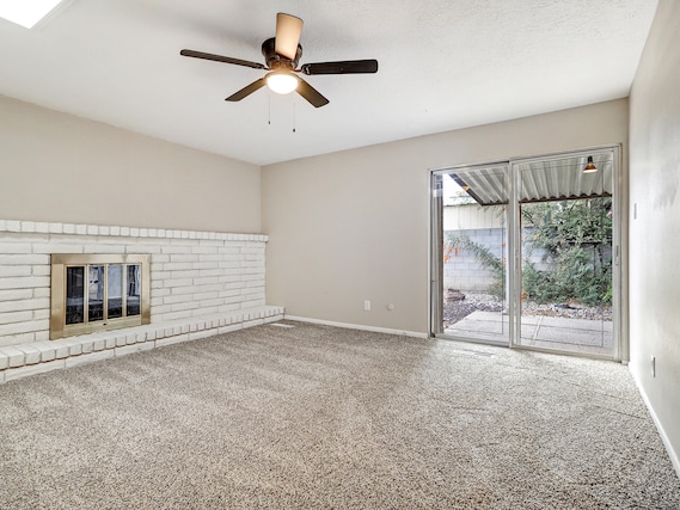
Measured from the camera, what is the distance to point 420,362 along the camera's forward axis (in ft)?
11.4

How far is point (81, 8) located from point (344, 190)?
3.37 m

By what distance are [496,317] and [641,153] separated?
2064 mm

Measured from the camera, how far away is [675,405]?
1831 millimetres

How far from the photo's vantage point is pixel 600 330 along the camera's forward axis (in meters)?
3.64

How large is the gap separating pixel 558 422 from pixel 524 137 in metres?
2.83

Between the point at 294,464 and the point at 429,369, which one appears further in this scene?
the point at 429,369

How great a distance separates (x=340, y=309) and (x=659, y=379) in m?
3.41

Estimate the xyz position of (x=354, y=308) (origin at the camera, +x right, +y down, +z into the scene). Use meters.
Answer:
(0.19, 0.73, 4.93)

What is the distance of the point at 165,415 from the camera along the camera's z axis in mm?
2293

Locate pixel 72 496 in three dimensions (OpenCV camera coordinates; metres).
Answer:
(-1.14, 1.03, 1.51)

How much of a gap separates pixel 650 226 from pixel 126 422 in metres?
3.55

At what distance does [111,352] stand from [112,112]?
2.41 meters

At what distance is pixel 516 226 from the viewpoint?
401cm

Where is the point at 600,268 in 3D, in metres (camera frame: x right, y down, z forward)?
(2.54, 0.13, 3.63)

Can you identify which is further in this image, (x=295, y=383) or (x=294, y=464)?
(x=295, y=383)

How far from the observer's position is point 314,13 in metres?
2.18

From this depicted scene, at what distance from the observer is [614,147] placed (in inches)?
138

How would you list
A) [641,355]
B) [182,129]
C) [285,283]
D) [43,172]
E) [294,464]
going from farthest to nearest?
[285,283] > [182,129] > [43,172] > [641,355] > [294,464]

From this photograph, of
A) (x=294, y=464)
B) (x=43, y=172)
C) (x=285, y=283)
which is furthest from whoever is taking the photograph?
(x=285, y=283)

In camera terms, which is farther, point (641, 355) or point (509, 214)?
point (509, 214)

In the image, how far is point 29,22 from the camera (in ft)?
7.15

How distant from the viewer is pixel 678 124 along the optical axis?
1801 mm
